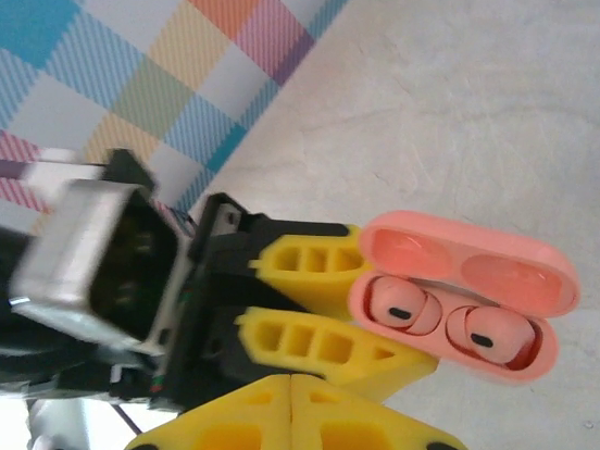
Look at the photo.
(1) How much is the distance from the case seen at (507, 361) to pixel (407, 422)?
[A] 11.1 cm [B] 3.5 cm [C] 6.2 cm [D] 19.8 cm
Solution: [C]
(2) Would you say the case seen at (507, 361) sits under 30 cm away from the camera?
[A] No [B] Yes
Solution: [B]
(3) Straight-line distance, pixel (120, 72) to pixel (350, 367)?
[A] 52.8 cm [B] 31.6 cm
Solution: [A]
